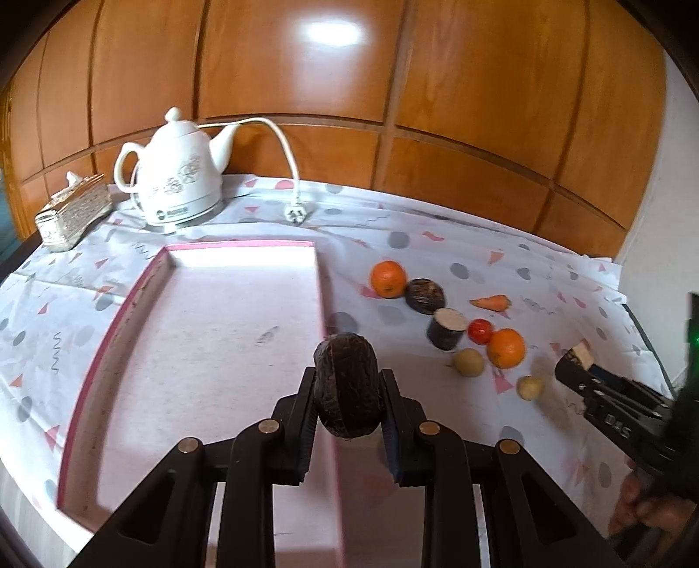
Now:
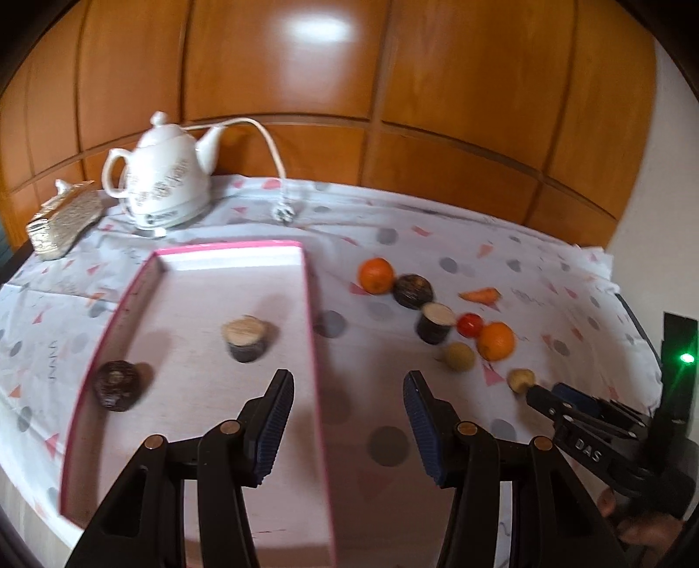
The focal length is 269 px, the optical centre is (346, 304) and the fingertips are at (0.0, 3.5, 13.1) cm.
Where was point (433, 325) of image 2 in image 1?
[445, 331]
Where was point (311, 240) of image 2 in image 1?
[323, 241]
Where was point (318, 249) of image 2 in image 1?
[330, 251]
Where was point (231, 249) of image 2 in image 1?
[243, 247]
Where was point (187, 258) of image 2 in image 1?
[197, 255]
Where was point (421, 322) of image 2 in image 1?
[433, 327]
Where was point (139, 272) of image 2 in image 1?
[148, 267]
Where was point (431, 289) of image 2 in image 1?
[442, 294]
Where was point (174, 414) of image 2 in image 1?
[179, 412]
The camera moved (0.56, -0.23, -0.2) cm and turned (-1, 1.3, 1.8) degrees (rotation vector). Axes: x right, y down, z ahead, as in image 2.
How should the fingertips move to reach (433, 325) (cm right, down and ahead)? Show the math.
Match in image 1: (445, 331)
Lens distortion: small
Corrected for the turn = (445, 331) rotated by (1, -1.3, -1.8) degrees = (439, 323)
Disparity in x = 439 - 433 = 6 px, too small to triangulate
Depth ≈ 23.8 cm
Right of the camera ≈ 8.0 cm
Down from the camera ≈ 1.9 cm
Offset = (right, down, depth) - fingertips = (8.0, 1.9, 23.8) - (0.0, 3.5, 13.1) = (8.0, -1.6, 10.7) cm
Between the fingers? no
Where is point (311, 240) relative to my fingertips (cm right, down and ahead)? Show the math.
Match in image 1: (323, 241)
Lens distortion: small
Corrected for the turn = (323, 241) rotated by (1, -1.3, -1.8) degrees = (315, 237)
Disparity in x = 315 - 311 = 4 px, too small to triangulate
Depth ≈ 32.8 cm
Right of the camera ≈ -4.4 cm
Down from the camera ≈ -8.1 cm
Offset = (right, down, depth) - fingertips = (-4.4, -8.1, 32.8) - (0.0, 3.5, 13.1) = (-4.4, -11.6, 19.7) cm
Between the fingers? no
